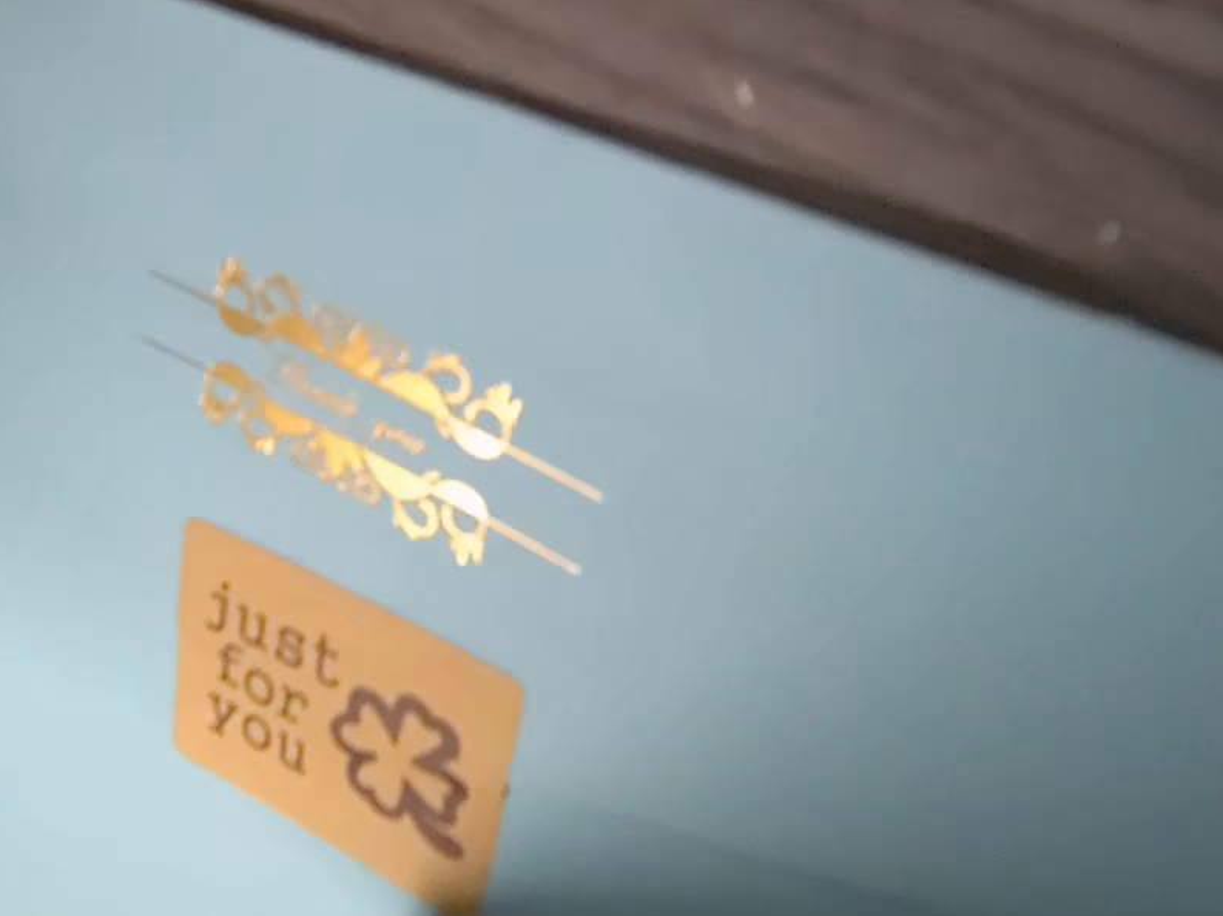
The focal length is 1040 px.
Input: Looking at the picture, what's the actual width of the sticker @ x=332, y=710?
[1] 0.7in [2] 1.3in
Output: 2
